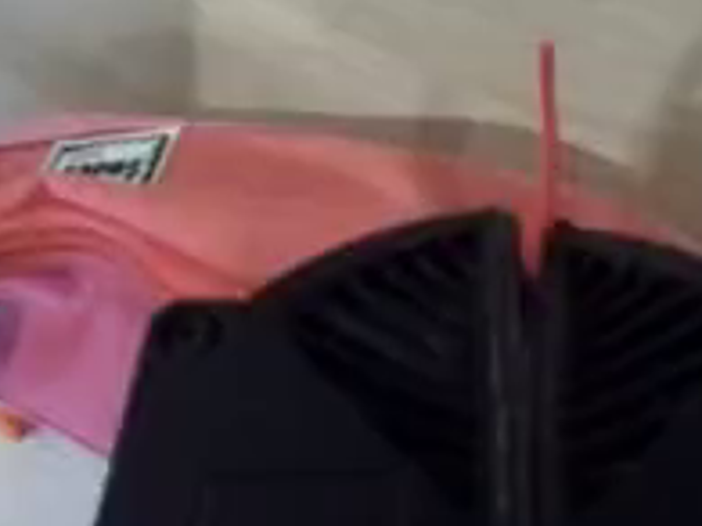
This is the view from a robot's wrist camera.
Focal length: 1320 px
- From where this photo was taken, how far away is the point at 45,27?
- About 35.3 cm.
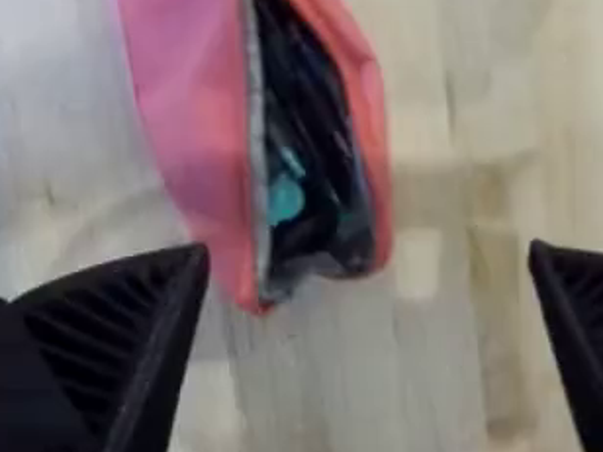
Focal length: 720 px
- From where this photo was taken, how far away is the point at 547,44?
- About 37.2 cm.
